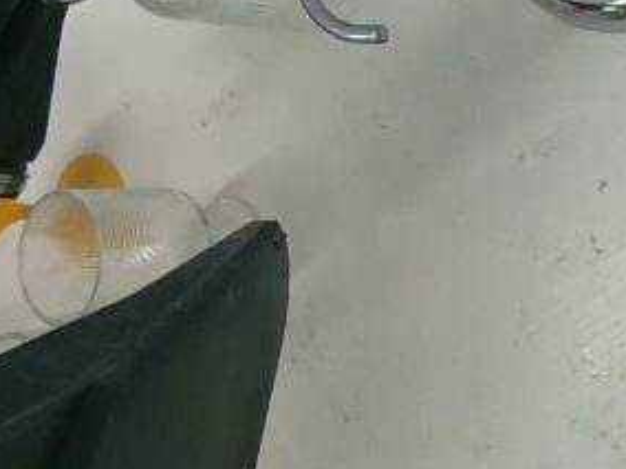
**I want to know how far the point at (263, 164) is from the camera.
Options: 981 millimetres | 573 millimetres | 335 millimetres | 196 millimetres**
573 millimetres

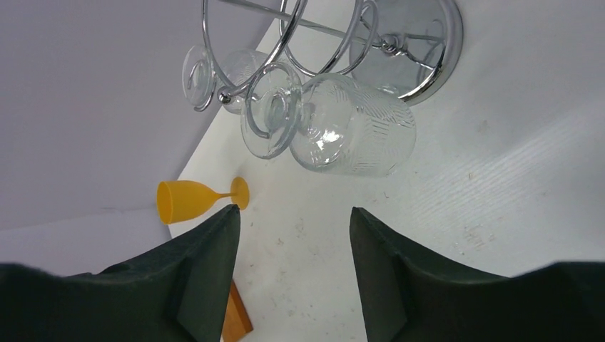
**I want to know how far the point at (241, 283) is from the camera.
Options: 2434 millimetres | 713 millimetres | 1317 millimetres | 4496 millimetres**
713 millimetres

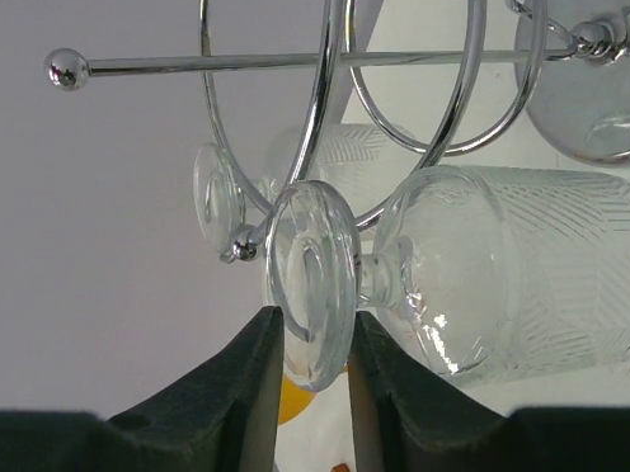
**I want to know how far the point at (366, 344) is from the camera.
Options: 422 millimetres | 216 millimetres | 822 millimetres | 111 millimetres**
111 millimetres

